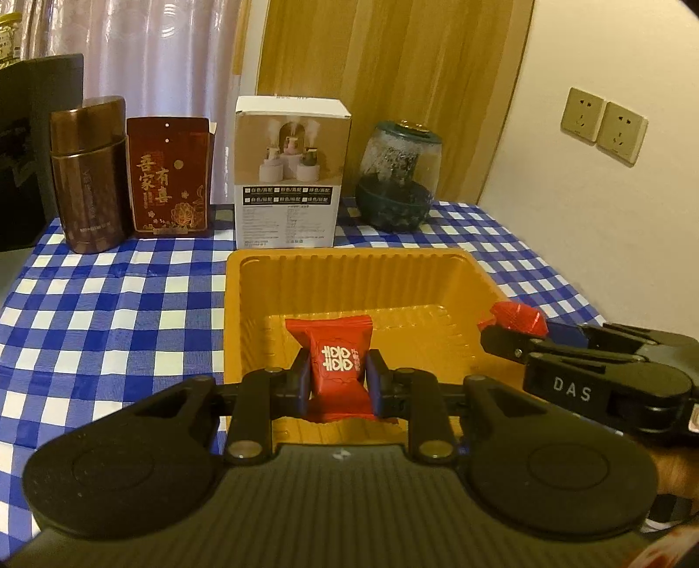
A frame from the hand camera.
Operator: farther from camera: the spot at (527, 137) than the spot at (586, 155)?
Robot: Yes
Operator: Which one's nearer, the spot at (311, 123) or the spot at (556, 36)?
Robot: spot at (311, 123)
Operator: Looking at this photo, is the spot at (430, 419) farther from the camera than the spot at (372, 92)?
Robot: No
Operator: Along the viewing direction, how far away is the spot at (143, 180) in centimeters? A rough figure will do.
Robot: 34
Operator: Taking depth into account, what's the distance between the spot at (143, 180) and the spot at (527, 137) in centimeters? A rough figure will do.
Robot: 68
